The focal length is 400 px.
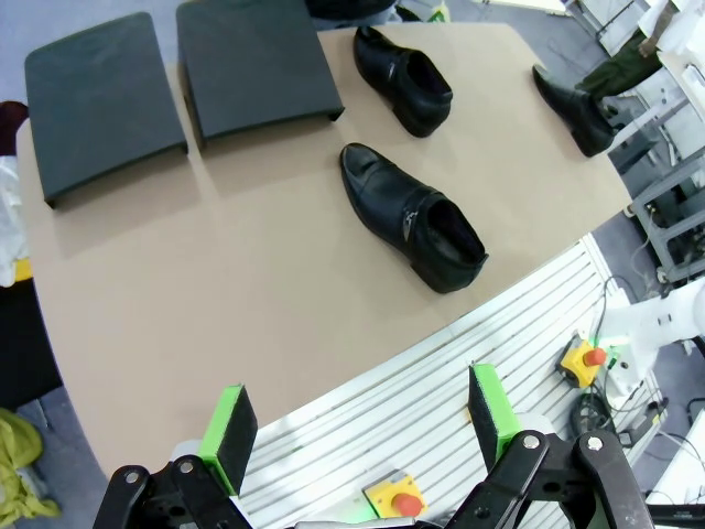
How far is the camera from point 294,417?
24.04 inches

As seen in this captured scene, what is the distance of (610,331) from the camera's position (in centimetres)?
79.3

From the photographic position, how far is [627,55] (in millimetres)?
1902

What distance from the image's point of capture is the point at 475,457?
0.67 meters

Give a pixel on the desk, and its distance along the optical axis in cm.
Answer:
(220, 298), 49.8 cm

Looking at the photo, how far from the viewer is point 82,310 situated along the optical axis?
435 mm

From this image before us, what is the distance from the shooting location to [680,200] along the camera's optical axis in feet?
6.83

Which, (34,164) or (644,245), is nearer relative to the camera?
(34,164)

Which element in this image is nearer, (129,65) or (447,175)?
(129,65)

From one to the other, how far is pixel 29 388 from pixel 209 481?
1.03 m

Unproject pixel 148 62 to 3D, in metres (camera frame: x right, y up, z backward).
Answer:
(-0.293, 0.295, -0.459)

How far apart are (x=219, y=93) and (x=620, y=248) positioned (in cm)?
241.0

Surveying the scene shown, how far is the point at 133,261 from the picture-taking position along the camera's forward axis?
475mm

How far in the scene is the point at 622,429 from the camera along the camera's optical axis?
77.1 cm

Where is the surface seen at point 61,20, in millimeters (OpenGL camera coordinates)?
(-1638, 1393, -1455)

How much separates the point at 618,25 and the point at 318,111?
4.16 meters

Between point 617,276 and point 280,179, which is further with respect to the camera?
point 617,276

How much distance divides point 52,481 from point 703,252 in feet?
11.62
